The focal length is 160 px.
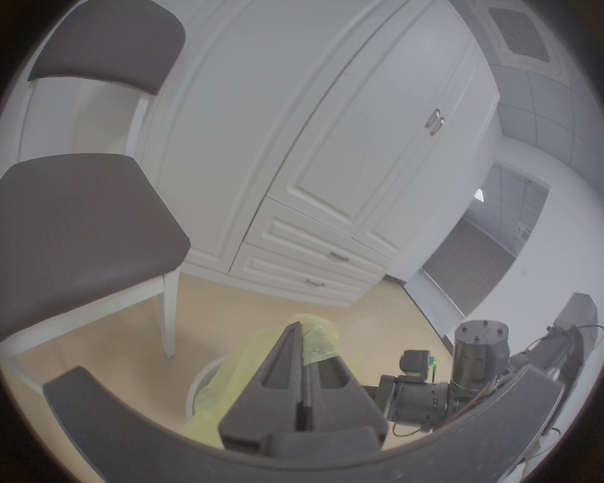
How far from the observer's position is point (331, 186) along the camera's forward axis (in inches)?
20.62

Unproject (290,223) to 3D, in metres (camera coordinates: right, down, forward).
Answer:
(-0.040, -0.064, 0.565)

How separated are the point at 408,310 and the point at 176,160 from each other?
2.276 metres

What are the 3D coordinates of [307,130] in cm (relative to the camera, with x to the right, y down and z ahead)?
(1.4, -31.6, 40.5)

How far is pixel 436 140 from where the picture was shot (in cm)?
48.6

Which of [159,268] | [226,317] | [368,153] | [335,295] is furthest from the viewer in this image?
[335,295]

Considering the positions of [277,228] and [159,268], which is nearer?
[159,268]

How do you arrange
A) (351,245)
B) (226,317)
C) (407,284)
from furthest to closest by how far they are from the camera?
(407,284) > (351,245) > (226,317)

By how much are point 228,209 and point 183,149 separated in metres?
0.224

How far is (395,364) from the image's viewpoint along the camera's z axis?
0.799 metres

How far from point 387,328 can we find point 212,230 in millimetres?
1340

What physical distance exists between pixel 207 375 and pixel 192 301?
39.3 cm

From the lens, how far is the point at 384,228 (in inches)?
27.19

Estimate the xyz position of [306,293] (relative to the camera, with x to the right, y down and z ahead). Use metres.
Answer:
(0.023, 0.265, 0.822)

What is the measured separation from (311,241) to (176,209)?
48.8 cm

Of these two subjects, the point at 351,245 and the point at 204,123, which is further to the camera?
the point at 351,245

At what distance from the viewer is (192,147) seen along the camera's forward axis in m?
0.356

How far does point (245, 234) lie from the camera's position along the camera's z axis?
55.2 centimetres

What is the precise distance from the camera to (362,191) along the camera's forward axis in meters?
0.558

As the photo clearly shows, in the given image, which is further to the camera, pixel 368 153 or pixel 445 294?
pixel 445 294

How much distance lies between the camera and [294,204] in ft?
1.739

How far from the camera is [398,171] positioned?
21.32 inches

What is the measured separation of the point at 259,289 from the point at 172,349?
0.450m
